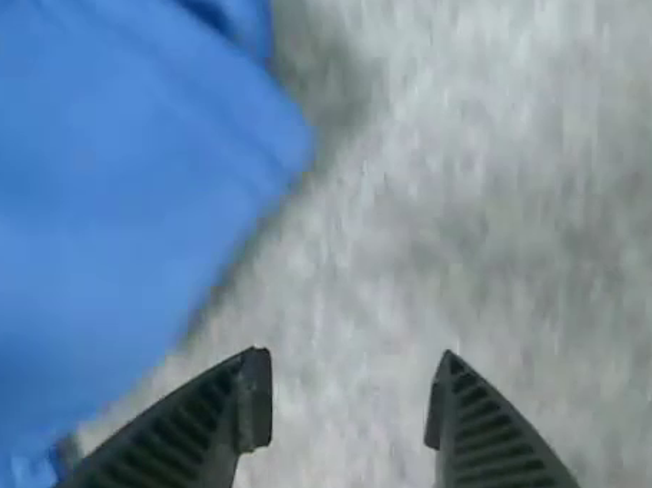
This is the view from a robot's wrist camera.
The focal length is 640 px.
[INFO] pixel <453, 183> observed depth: 0.18 m
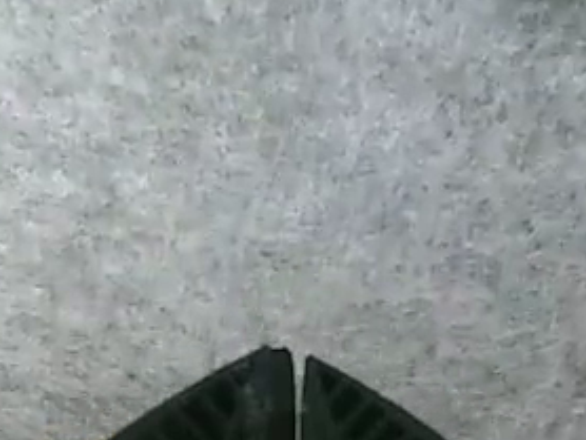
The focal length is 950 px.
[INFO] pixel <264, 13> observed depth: 0.16 m
